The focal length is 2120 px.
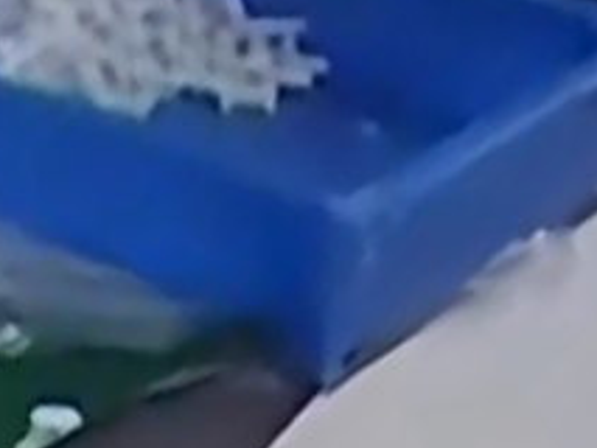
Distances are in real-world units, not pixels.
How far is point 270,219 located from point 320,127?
0.415ft

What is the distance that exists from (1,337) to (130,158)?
75 mm

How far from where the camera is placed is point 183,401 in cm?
67.1

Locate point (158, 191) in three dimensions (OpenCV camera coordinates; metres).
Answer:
(-0.047, -0.011, 0.722)

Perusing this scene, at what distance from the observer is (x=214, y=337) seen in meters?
0.708

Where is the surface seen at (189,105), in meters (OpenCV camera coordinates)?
(-0.042, -0.046, 0.825)

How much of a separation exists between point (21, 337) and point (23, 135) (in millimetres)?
77

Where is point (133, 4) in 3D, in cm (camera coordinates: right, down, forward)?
(-6.7, -8.9, 87.3)

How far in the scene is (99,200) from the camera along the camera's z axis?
735mm

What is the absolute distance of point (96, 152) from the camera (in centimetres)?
73.3

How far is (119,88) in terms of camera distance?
0.829 metres

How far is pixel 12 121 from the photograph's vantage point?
2.460ft

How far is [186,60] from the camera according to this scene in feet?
2.798

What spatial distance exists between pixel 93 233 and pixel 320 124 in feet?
0.390

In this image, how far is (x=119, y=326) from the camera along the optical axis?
712mm

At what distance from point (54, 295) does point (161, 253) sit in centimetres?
4.0

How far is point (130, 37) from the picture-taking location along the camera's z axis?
2.831 ft
